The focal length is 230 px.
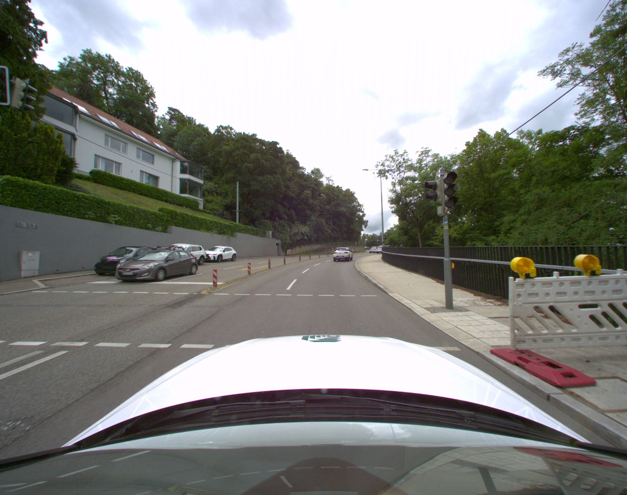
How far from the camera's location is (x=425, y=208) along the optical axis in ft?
65.2

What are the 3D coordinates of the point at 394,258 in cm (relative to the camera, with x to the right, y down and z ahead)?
(539, 90, 1654)

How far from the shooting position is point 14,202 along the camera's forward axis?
1076cm

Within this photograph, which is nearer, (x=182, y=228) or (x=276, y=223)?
(x=182, y=228)

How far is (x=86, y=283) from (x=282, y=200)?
140 ft

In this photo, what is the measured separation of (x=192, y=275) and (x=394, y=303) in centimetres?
1140

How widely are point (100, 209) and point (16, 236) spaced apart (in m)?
4.77

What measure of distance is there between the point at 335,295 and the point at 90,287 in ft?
30.2

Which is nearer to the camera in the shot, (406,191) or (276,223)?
(406,191)

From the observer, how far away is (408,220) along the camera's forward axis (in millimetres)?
24872

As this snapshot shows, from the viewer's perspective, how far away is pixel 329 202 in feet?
204

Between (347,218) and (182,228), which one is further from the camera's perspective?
(347,218)

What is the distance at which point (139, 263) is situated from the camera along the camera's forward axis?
10.4 m

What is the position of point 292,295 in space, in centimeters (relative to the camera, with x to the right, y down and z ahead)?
(-83, 157, 759)

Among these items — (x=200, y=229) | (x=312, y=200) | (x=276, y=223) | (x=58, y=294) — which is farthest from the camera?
(x=312, y=200)

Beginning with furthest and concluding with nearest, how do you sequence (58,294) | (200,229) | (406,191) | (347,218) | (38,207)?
(347,218), (200,229), (406,191), (38,207), (58,294)

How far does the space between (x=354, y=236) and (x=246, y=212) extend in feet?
122

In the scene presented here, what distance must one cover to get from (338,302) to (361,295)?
3.93ft

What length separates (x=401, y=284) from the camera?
30.2 ft

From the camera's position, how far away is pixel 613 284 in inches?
125

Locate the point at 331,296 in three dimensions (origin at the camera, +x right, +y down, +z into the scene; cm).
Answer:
(44, 159, 752)

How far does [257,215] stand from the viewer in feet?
158

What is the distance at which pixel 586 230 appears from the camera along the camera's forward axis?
7.13 metres
